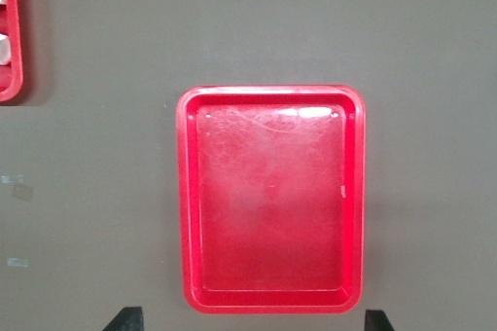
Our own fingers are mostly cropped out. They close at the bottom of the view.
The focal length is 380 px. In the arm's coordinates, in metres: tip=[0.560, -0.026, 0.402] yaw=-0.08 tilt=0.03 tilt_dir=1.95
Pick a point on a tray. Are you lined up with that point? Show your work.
Tray: at (272, 155)
Going straight down, the gripper lands at: (276, 196)
Gap right in the picture ≈ -0.005 m
Gap up in the picture ≈ 0.063 m
Picture right, in the arm's axes = (cos(yaw), sin(yaw)) = (cos(-0.08), sin(-0.08)) = (0.997, -0.080)
Picture up, in the arm's axes = (-sin(yaw), cos(yaw)) = (0.080, 0.997)
Move = gap right * picture right + gap up * picture up = -0.005 * (0.997, -0.080) + 0.063 * (0.080, 0.997) = (0.000, 0.063) m
New position = tip + move = (0.560, -0.026) + (0.000, 0.063) = (0.560, 0.037) m
Distance to move = sqrt(0.000^2 + 0.063^2) = 0.063 m
Lined up (within 0.02 m)? 0.063 >= 0.02, so no
